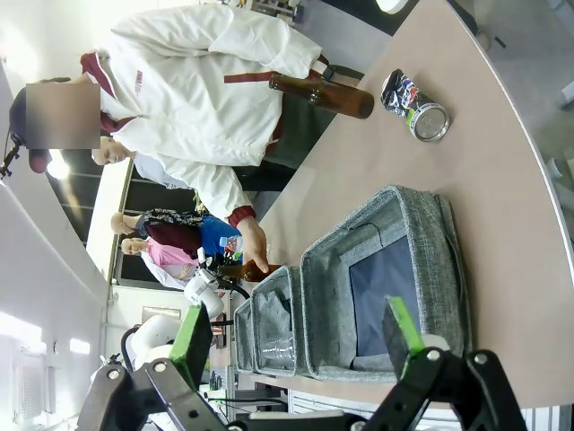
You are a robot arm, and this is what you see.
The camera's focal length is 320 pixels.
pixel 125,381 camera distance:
9 cm
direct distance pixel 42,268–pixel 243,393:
236 cm
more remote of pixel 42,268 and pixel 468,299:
Pixel 42,268
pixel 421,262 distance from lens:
31 cm
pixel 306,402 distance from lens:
94 cm
